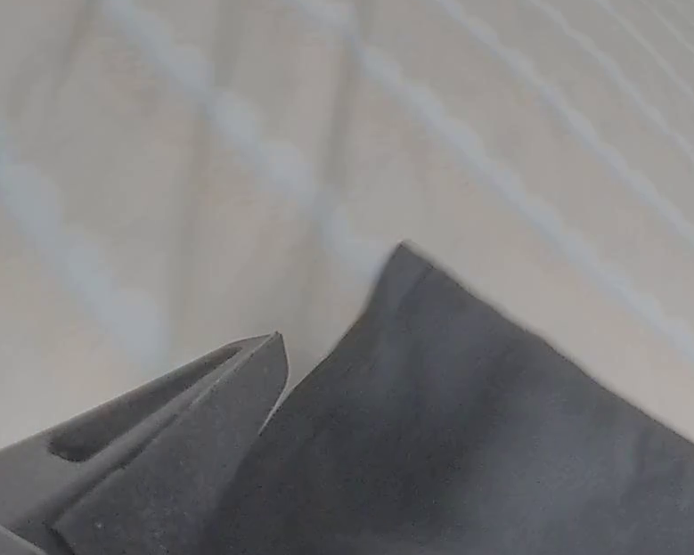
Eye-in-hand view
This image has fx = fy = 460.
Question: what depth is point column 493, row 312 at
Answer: around 0.185 meters

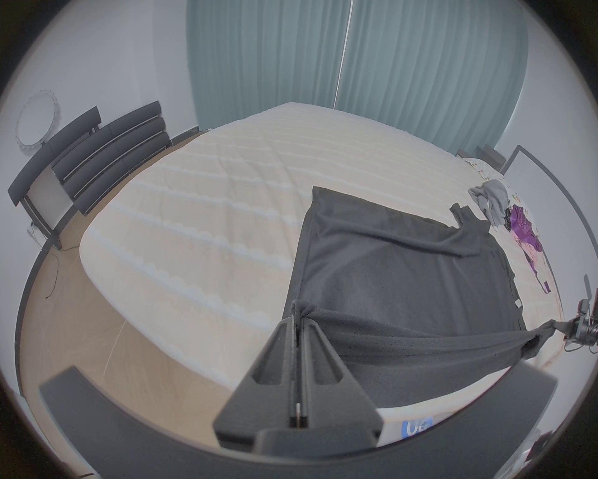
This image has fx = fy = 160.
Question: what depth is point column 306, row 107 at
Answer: around 0.896 meters

